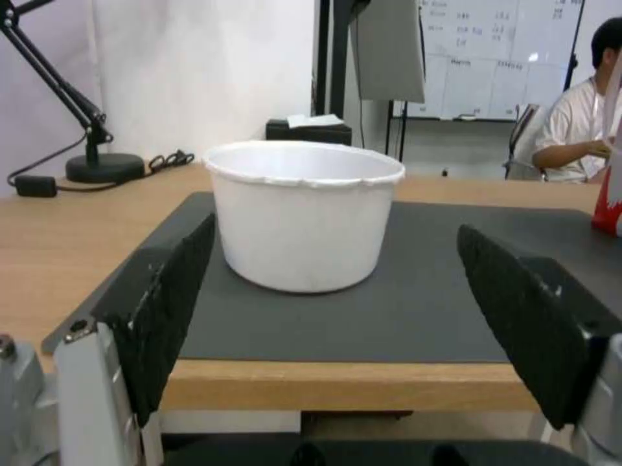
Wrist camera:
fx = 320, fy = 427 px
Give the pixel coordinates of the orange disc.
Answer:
I can't find the orange disc in this picture.
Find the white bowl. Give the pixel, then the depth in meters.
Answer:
(302, 213), 0.29 m
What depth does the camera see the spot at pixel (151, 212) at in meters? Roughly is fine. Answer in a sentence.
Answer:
I'd say 0.52 m.
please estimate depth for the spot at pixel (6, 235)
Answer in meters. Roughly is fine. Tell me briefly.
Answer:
Around 0.41 m.
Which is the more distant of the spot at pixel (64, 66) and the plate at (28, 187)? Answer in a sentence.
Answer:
I can't spot any plate.
